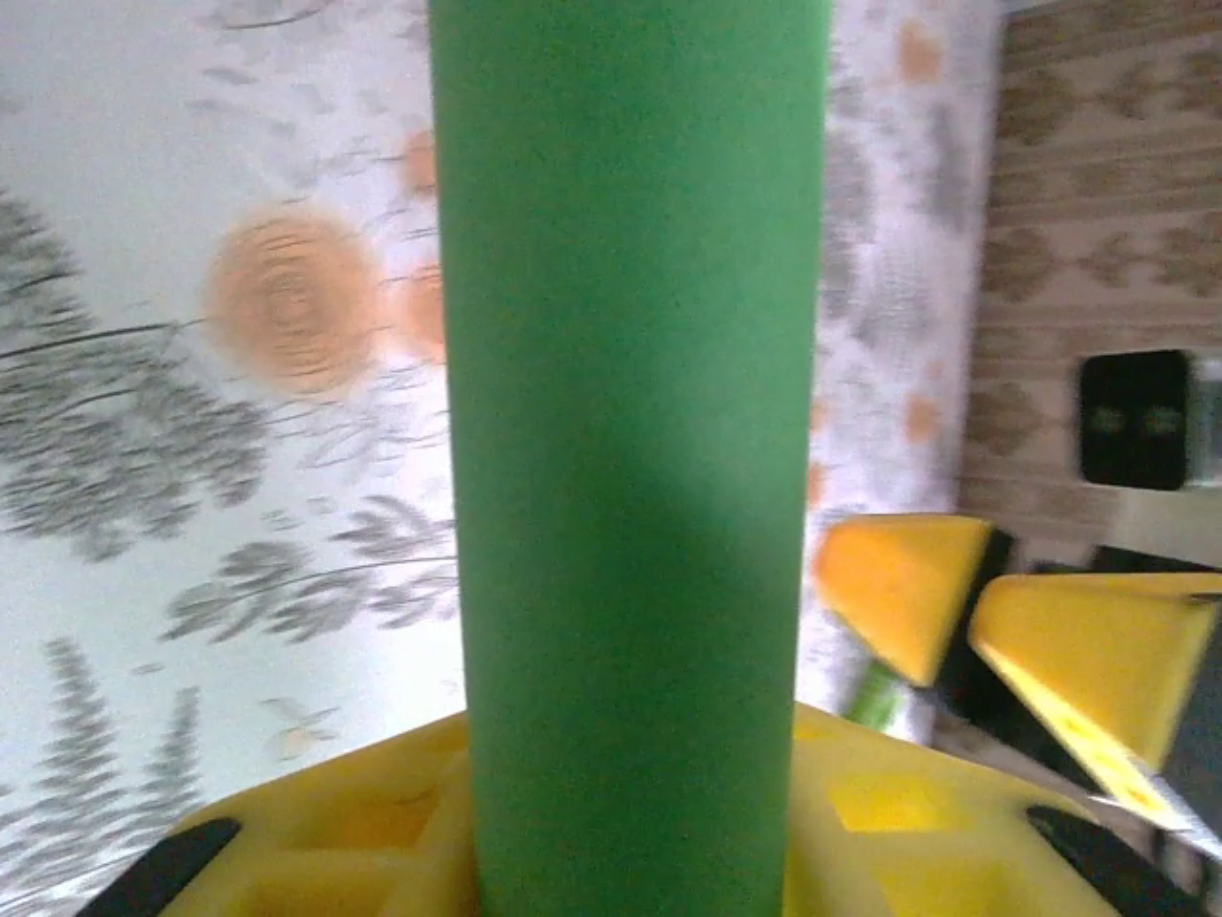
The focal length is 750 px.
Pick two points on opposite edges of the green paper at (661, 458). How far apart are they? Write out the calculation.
Real size ≈ 2.4 cm
Endpoints: (453, 458), (806, 458)
Apparent size = 806 − 453 = 353 px
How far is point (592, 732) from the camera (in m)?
0.05
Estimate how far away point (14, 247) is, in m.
0.13
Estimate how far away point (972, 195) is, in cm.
60.8
